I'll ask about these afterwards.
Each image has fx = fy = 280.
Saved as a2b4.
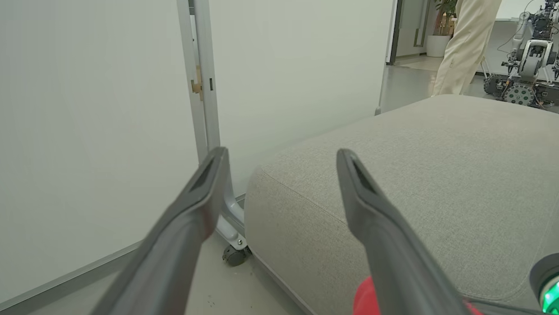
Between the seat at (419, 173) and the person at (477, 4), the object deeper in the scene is the person.
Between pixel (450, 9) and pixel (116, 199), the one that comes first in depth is pixel (116, 199).
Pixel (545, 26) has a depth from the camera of 194.9 centimeters.
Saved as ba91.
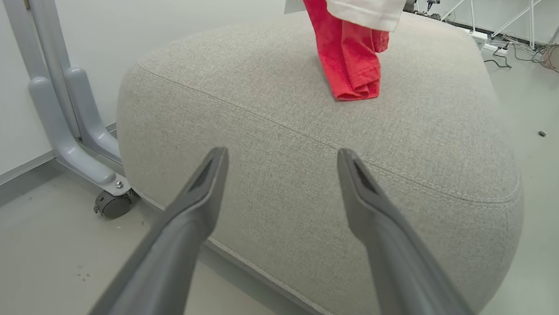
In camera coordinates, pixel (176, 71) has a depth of 34.9 centimeters.
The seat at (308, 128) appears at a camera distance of 28.6 centimeters.
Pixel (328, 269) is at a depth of 30.6 centimeters.
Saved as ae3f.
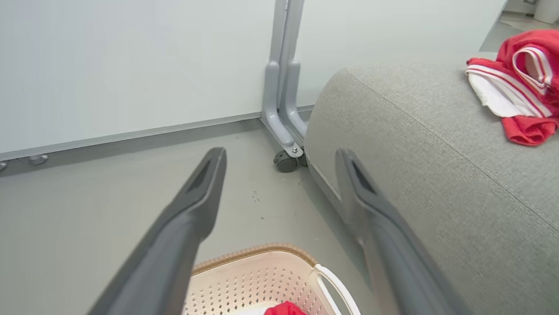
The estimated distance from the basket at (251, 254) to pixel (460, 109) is 36.9 centimeters.
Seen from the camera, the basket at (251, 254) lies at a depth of 40.4 centimeters.
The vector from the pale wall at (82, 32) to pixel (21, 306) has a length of 48.7 centimeters.
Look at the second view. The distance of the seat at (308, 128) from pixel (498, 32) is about 314.6 centimeters.
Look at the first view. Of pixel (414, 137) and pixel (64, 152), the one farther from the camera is pixel (414, 137).
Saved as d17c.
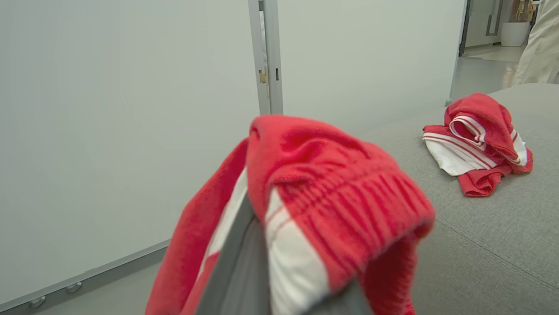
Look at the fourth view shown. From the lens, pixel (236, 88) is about 72.6 centimeters away.
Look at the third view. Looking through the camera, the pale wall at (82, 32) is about 48.9 centimeters away.
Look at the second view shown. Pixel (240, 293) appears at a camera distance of 46.4 centimeters.
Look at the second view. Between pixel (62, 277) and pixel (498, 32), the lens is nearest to pixel (62, 277).
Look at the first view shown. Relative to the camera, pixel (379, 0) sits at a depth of 116.3 centimeters.
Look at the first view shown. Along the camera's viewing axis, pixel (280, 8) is 83.2 centimeters out.
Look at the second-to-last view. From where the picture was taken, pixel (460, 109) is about 39.6 centimeters away.
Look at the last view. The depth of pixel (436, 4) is 104.2 centimeters.
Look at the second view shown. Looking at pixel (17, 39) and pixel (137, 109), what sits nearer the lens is pixel (137, 109).
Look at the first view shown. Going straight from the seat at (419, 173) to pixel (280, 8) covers 63.8 centimeters.
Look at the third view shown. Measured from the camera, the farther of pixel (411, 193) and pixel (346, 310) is pixel (346, 310).
